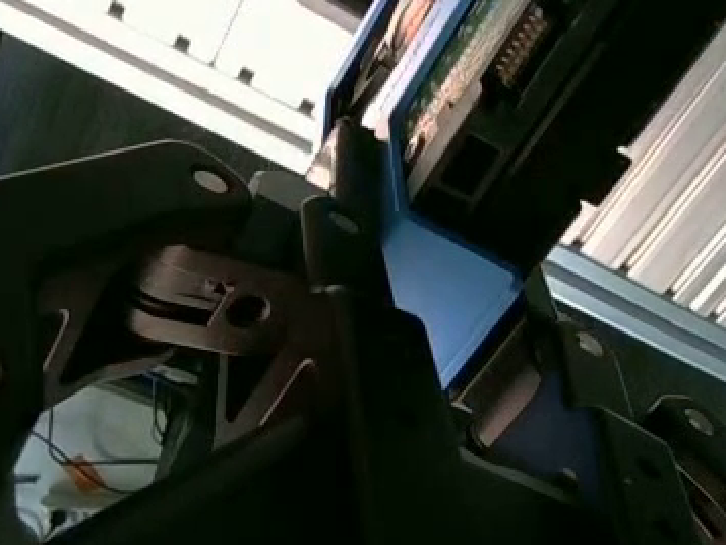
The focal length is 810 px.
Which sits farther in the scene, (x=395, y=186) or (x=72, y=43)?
(x=72, y=43)

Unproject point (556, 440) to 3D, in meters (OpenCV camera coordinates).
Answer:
(0.026, 0.022, 0.108)

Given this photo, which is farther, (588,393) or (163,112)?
(163,112)

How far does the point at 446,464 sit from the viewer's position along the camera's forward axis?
3.17 inches

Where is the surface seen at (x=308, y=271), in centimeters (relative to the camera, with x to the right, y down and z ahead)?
(-0.7, 0.0, 10.6)

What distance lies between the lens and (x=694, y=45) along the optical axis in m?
0.113

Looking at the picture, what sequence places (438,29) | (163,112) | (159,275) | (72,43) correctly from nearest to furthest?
(159,275)
(438,29)
(72,43)
(163,112)

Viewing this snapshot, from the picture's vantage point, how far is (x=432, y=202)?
0.129 m

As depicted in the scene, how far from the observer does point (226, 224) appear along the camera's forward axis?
0.352 feet

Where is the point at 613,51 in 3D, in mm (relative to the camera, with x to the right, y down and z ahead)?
(36, -32, 115)

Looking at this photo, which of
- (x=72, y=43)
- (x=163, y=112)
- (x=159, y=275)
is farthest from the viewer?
(x=163, y=112)

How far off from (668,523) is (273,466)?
1.74 inches

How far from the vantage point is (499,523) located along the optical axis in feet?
0.274

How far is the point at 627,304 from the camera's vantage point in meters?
0.551

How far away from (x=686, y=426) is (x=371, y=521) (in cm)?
6.7

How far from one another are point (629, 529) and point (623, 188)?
452 millimetres

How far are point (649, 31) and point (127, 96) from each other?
1.268 m

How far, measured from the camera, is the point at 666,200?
51.2cm

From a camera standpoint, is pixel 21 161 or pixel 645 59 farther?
pixel 21 161

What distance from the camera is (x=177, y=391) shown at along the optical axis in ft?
4.369

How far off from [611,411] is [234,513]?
53mm

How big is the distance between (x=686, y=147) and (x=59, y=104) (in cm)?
106.6

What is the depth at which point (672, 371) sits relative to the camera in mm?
1601
